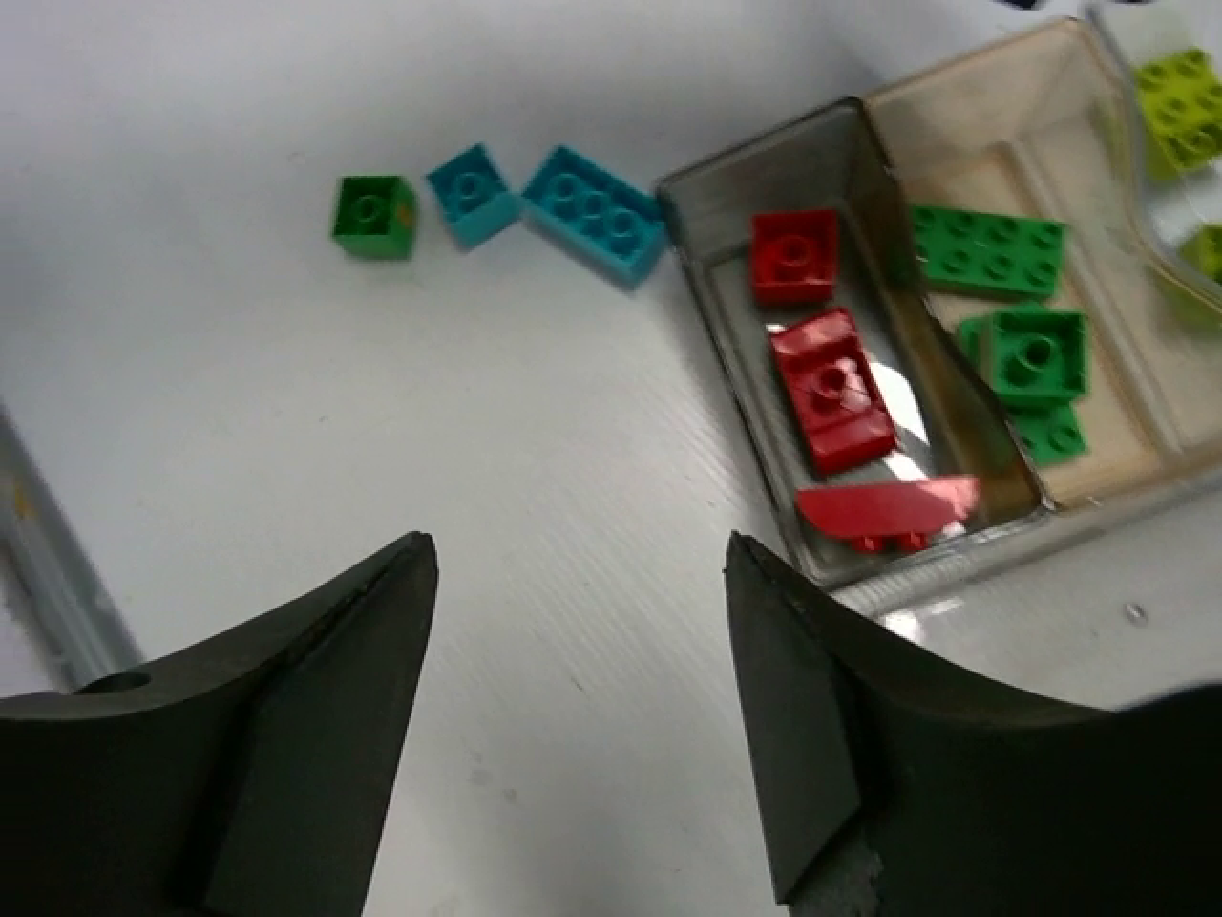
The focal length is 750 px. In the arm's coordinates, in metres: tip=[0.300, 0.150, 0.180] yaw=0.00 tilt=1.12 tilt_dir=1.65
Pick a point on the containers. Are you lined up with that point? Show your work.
Containers: at (760, 165)
Where the gripper would land if it went straight down: (660, 600)
Offset right in the picture ≈ 0.045 m
Offset up in the picture ≈ 0.157 m
Picture right, in the arm's axes = (cos(yaw), sin(yaw)) = (cos(0.00), sin(0.00)) = (1.000, 0.000)
Picture up, in the arm's axes = (-sin(yaw), cos(yaw)) = (0.000, 1.000)
Move = offset right * picture right + offset up * picture up = 0.045 * (1.000, 0.000) + 0.157 * (0.000, 1.000) = (0.045, 0.157) m
Goal = tip + move = (0.300, 0.150) + (0.045, 0.157) = (0.345, 0.307) m
Distance to move = sqrt(0.045^2 + 0.157^2) = 0.163 m
Lined up (within 0.02 m)? 0.163 >= 0.02, so no
